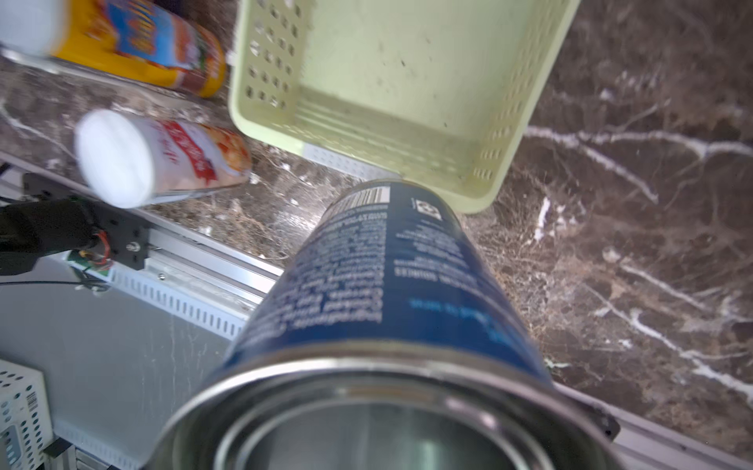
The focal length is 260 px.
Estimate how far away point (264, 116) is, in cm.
23.4
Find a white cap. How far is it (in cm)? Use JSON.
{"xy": [113, 152], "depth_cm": 19.2}
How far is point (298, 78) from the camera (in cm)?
26.8
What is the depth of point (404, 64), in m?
0.248
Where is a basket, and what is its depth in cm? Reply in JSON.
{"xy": [404, 85], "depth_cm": 25.3}
